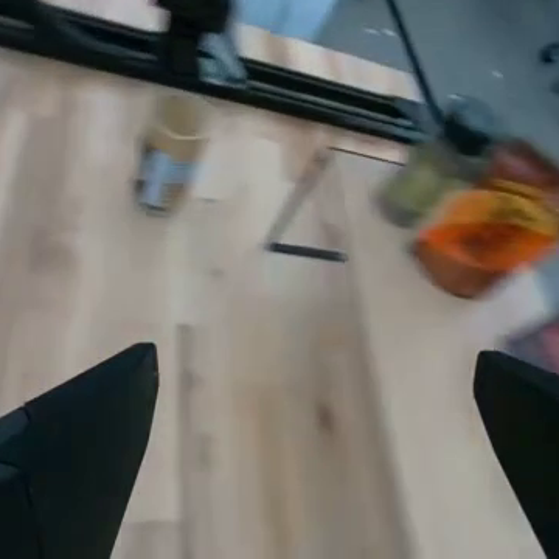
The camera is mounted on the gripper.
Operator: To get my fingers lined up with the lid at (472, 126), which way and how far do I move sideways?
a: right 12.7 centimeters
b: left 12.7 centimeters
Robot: a: right 12.7 centimeters
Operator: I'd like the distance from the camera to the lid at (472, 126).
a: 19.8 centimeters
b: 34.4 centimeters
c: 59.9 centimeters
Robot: b: 34.4 centimeters
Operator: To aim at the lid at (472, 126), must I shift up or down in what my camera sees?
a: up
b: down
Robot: a: up
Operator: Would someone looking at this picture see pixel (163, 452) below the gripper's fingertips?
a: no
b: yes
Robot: b: yes
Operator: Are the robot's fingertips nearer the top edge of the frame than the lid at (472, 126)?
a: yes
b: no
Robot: b: no
